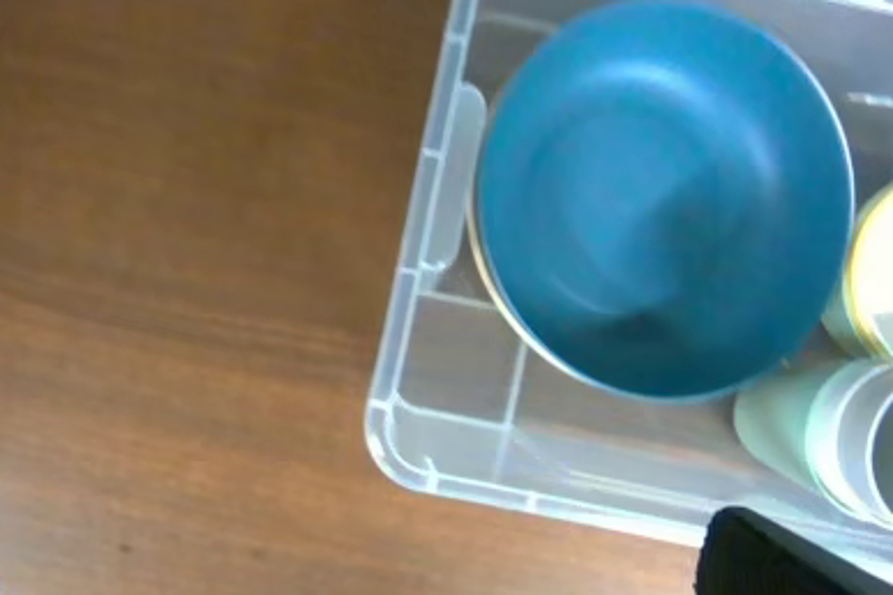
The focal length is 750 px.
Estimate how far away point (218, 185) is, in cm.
44.9
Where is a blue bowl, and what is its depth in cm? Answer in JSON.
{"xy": [663, 201], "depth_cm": 42.7}
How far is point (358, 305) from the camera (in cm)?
44.7
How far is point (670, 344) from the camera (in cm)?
41.0
